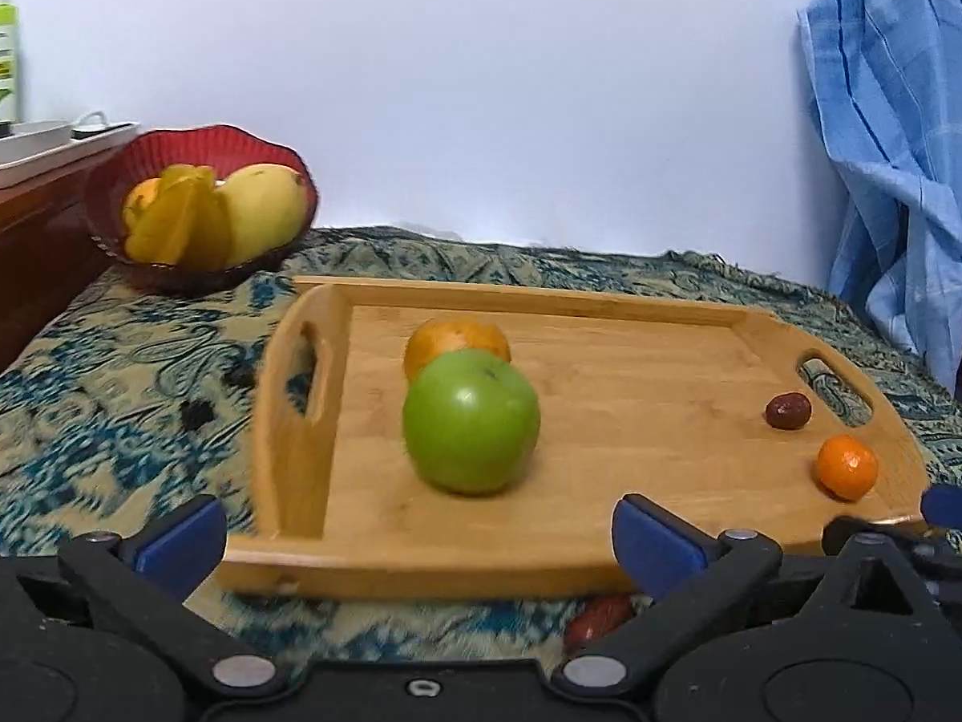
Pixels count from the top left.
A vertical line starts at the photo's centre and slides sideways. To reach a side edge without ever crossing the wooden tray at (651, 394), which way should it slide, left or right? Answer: left
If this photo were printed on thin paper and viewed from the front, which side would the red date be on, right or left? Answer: right
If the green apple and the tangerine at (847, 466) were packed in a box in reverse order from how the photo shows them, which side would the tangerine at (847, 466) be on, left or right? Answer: left
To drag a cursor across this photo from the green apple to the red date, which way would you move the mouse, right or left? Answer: right
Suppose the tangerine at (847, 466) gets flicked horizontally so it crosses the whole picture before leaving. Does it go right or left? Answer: left
